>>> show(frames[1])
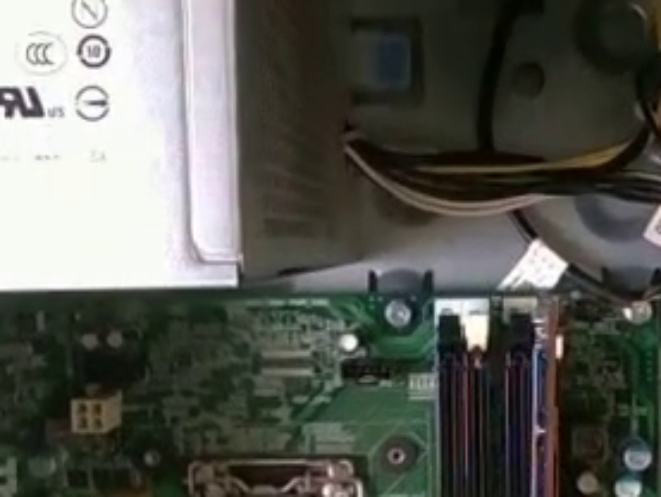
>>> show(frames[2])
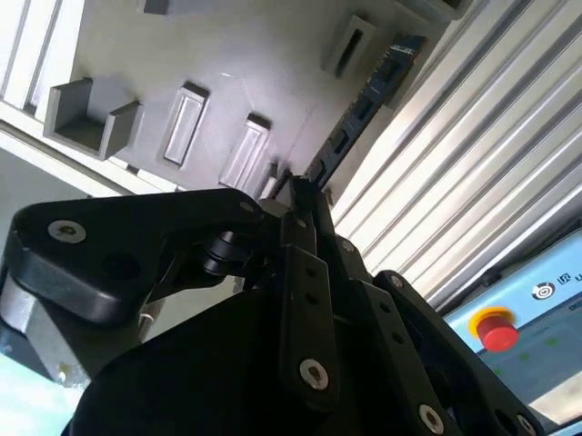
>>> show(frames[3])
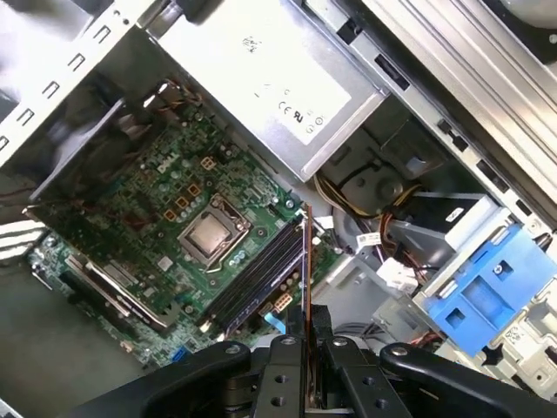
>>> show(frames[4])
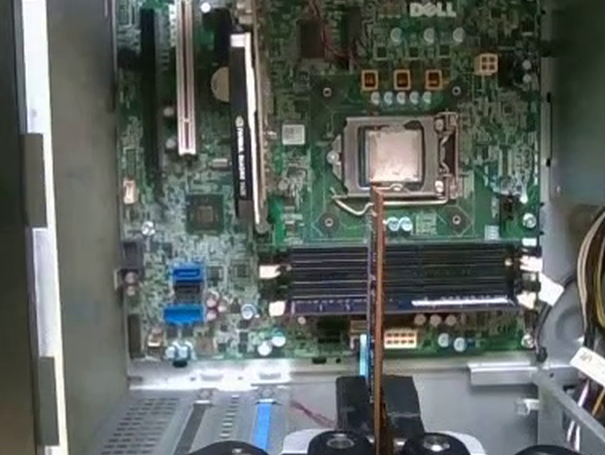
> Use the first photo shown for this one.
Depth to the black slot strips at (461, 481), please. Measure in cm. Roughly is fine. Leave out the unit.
28
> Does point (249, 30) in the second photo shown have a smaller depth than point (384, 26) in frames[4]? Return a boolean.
True
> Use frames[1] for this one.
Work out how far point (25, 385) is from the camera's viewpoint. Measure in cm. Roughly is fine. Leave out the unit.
30
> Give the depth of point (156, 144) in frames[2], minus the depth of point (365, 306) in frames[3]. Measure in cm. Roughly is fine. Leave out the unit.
-14
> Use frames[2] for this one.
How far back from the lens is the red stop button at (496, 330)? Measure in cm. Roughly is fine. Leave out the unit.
29
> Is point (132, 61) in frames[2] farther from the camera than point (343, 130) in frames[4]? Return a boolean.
False
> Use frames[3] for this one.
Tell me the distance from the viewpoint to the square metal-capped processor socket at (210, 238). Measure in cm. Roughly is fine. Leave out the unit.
36
